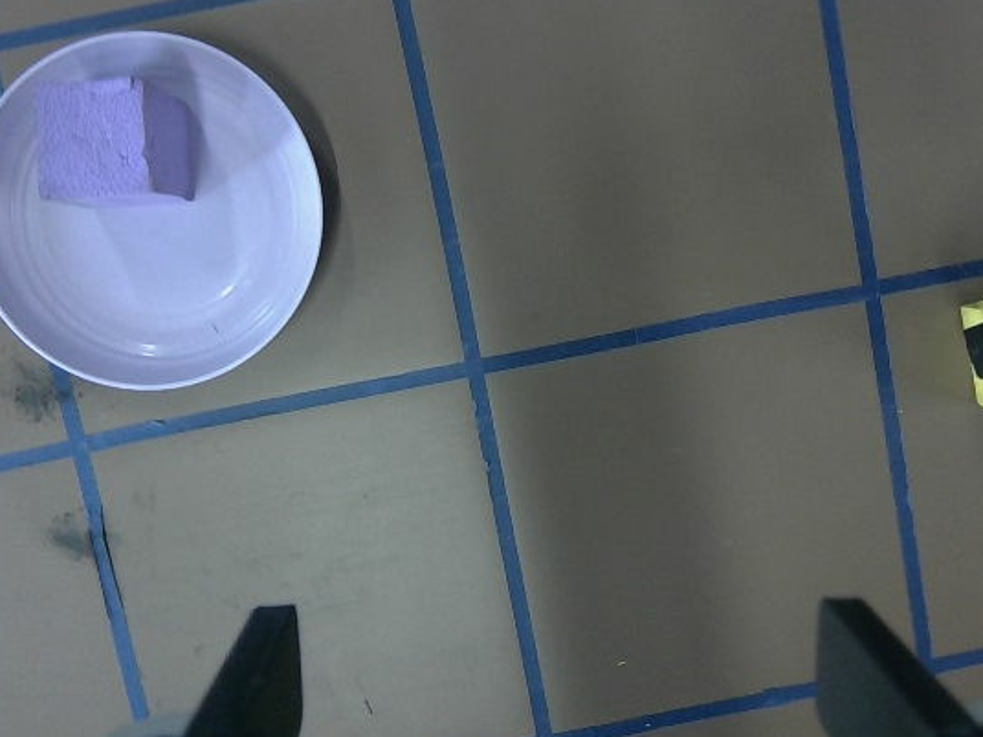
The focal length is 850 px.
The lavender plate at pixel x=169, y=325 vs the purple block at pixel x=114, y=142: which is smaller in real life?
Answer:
the purple block
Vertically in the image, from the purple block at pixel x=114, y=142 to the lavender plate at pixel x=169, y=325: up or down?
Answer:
down
